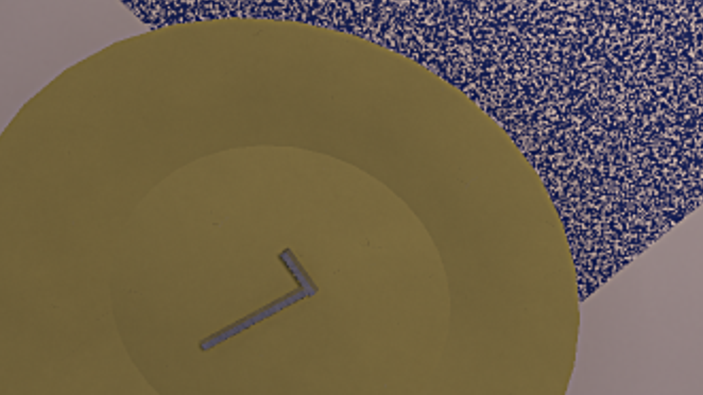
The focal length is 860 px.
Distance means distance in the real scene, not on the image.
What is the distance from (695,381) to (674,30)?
0.548 ft

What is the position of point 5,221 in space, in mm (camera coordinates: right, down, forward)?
(-141, 10, 376)

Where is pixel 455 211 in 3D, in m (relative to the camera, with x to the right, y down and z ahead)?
(0.044, 0.006, 0.361)

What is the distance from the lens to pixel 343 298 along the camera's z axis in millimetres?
388

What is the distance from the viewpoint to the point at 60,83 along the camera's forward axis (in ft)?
1.139

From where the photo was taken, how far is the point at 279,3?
13.74 inches

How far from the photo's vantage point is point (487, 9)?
1.113 ft

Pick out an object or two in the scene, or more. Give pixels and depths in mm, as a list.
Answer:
- plate [192,243]: 387 mm
- hex key [270,306]: 388 mm

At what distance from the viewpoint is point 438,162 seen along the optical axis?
35.1 centimetres

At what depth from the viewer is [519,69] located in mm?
346

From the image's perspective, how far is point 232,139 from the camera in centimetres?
36.6

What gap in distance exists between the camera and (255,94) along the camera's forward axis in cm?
35.1
